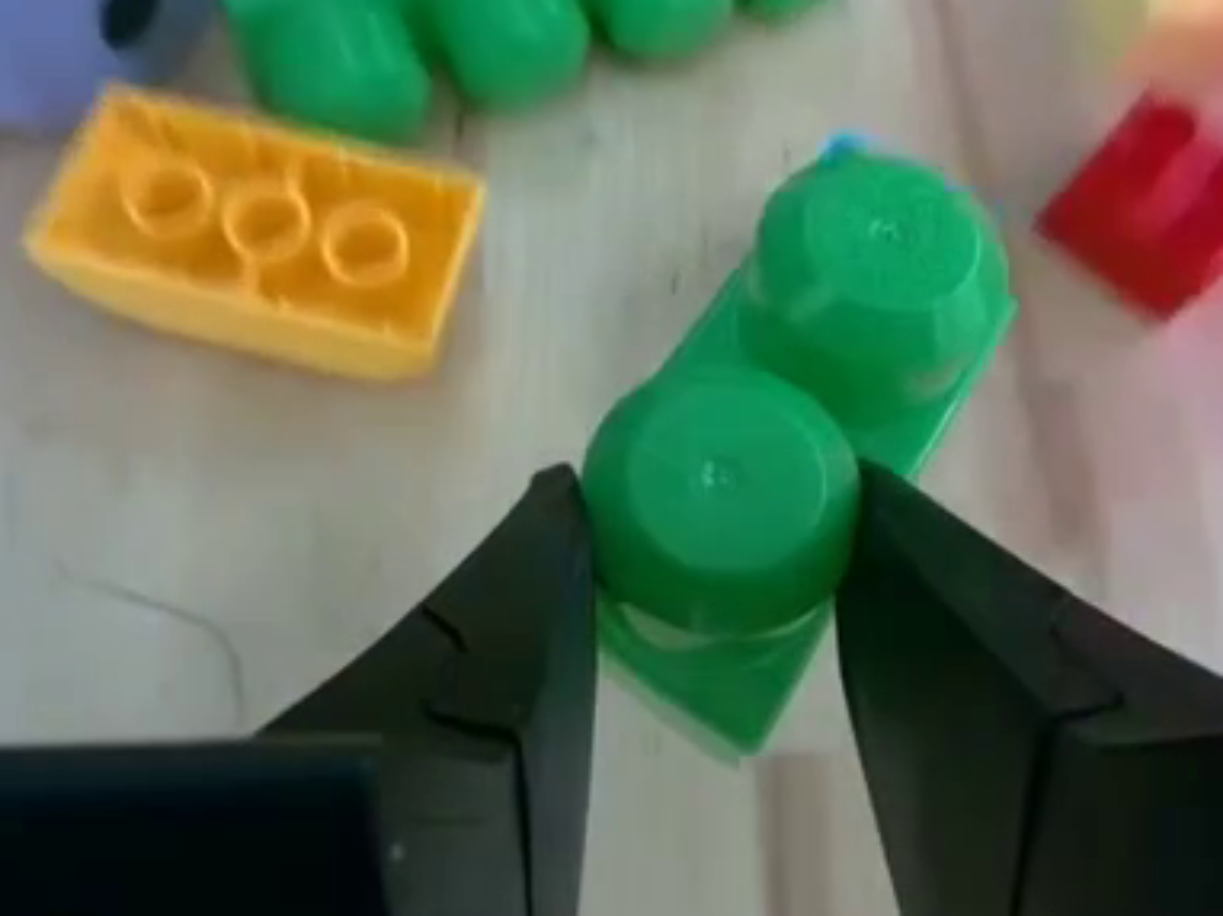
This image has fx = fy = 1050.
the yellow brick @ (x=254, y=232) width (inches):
1.4
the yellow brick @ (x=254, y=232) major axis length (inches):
2.6
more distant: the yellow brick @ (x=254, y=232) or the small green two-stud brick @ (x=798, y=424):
yellow brick
